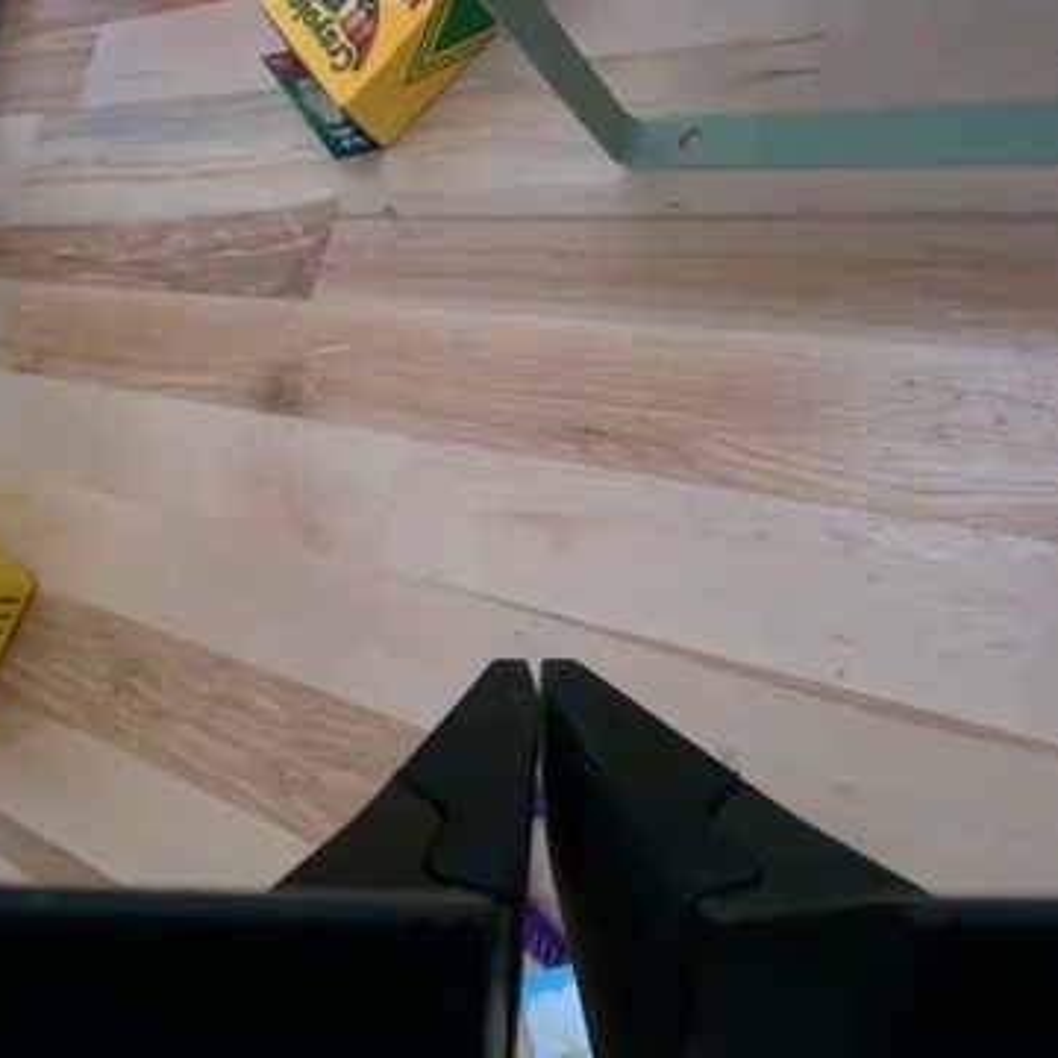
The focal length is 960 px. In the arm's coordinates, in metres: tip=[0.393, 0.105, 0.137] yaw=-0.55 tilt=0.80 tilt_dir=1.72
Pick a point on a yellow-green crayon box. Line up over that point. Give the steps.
Yellow-green crayon box: pixel (380, 48)
Where the gripper would land: (825, 726)
Gap right in the image ≈ -0.118 m
Gap up in the image ≈ 0.222 m
Image right, in the arm's axes = (cos(yaw), sin(yaw)) = (cos(-0.55), sin(-0.55)) = (0.853, -0.523)
Image up, in the arm's axes = (-sin(yaw), cos(yaw)) = (0.523, 0.853)
Move = gap right · image right + gap up · image up = -0.118 · (0.853, -0.523) + 0.222 · (0.523, 0.853) = (0.015, 0.251) m
Goal = tip + move = (0.393, 0.105) + (0.015, 0.251) = (0.408, 0.356) m
Length of the move = √(0.015² + 0.251²) = 0.251 m
Lined up already (within 0.02 m)? 0.251 ≥ 0.02, so no
